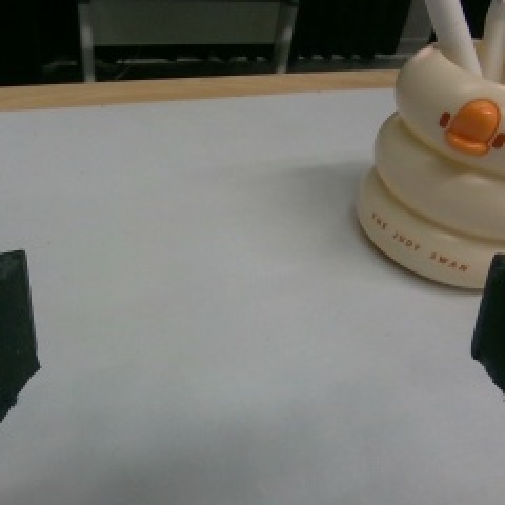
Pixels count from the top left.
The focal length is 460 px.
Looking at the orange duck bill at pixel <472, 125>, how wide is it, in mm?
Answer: About 17 mm.
